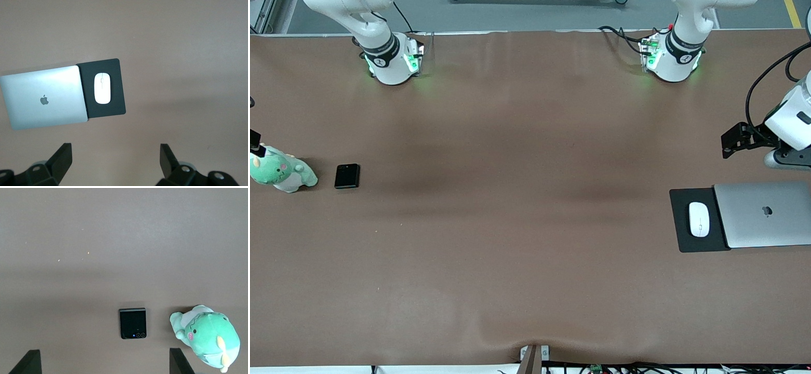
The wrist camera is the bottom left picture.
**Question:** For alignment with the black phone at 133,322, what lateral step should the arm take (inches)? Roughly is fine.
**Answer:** 2 in right.

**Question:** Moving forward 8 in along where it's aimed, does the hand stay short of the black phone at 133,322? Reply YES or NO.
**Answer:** YES.

